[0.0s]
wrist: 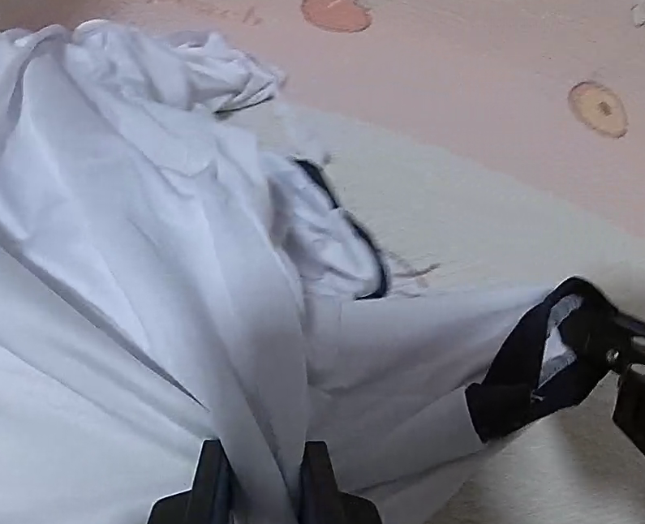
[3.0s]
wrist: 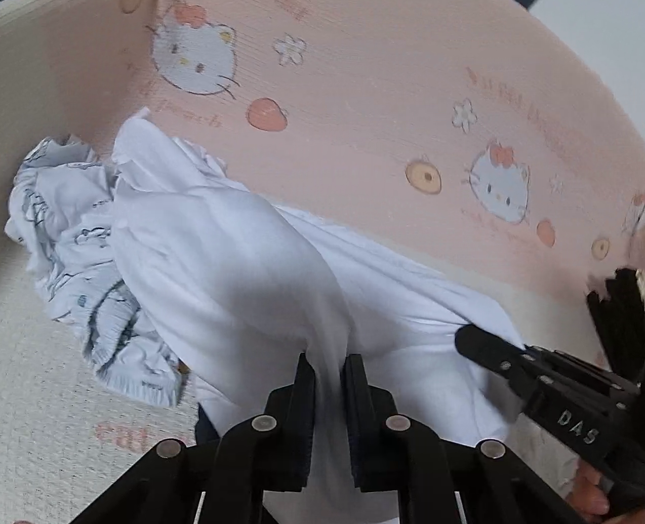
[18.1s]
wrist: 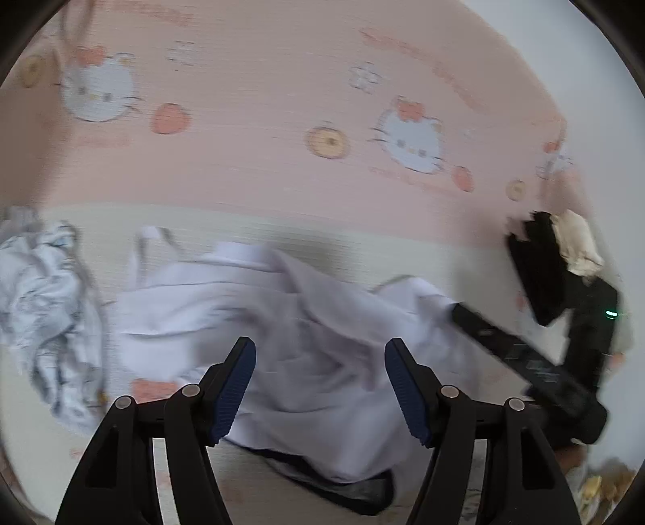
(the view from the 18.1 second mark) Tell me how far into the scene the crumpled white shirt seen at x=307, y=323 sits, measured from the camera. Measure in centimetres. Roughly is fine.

23 centimeters

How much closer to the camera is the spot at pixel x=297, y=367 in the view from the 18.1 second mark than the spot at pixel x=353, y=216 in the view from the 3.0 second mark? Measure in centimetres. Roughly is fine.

16 centimeters

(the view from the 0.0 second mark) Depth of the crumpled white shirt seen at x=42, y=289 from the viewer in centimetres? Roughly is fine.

12 centimeters

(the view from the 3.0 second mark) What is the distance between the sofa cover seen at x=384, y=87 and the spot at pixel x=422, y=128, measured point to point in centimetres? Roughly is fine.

10 centimeters

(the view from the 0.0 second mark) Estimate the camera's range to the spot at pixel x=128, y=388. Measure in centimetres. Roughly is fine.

11 centimeters

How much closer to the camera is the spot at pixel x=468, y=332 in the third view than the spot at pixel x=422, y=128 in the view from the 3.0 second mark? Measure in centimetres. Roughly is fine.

32 centimeters

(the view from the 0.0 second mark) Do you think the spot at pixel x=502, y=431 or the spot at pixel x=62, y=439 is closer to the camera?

the spot at pixel x=62, y=439

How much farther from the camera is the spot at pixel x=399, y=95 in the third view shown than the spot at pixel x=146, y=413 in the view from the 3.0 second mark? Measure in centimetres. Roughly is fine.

19 centimeters

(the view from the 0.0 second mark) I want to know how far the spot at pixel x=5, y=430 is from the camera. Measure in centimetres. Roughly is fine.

11 centimeters

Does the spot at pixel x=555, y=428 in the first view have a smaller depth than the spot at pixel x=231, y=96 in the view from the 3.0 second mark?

yes

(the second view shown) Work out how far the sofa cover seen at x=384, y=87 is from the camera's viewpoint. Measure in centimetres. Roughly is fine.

44 centimeters

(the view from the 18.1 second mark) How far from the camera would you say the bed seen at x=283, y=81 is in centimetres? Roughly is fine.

31 centimeters

